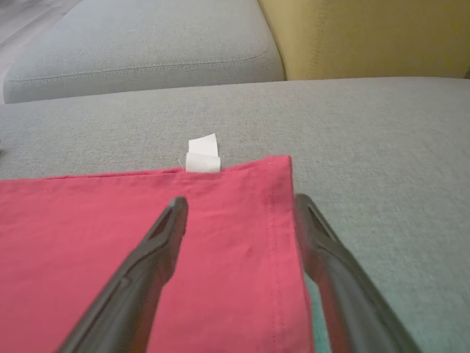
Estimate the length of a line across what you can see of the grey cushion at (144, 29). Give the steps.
Physical size ≈ 50.3 cm
Edges: (37, 38), (265, 19)
Size in pixels = √((265 − 37)² + (38 − 19)²) = 229 px
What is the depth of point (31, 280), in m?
0.156
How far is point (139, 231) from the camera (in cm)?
17.5
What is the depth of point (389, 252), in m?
0.161
